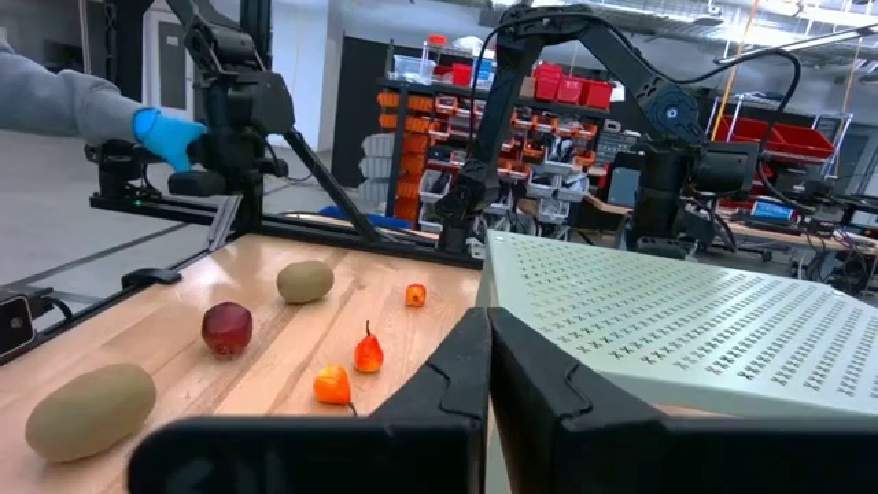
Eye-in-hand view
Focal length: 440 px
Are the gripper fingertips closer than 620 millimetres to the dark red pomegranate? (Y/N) Y
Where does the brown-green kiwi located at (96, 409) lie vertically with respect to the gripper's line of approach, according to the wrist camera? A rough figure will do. Jog 140 millimetres down.
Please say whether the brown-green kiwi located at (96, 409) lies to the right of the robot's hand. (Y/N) N
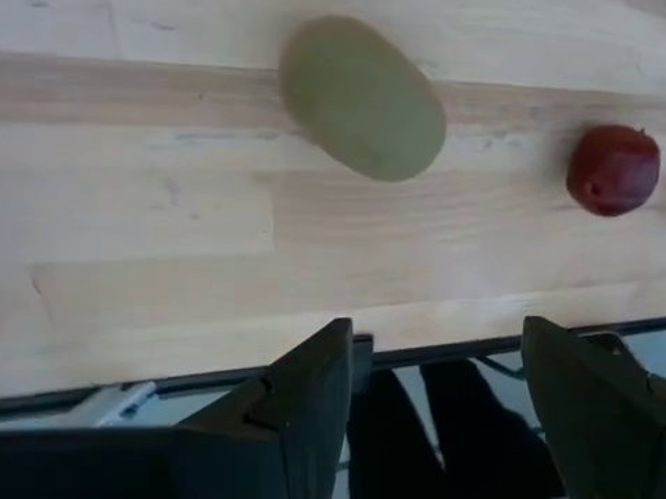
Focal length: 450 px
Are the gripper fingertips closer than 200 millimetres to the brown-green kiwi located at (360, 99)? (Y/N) Y
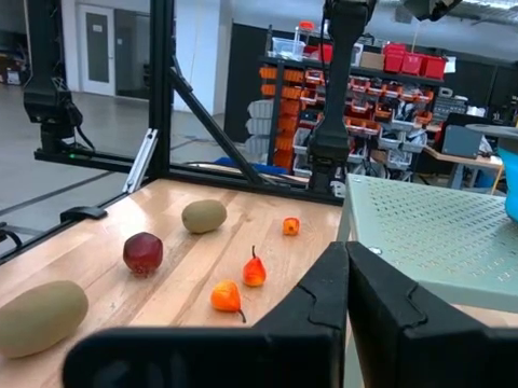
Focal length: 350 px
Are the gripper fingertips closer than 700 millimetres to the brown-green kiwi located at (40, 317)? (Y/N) Y
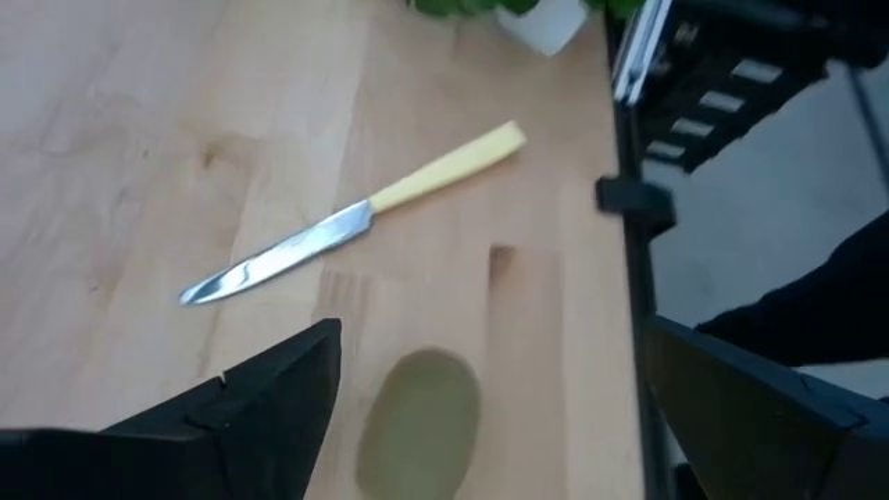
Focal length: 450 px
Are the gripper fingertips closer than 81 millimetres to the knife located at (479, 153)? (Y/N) N
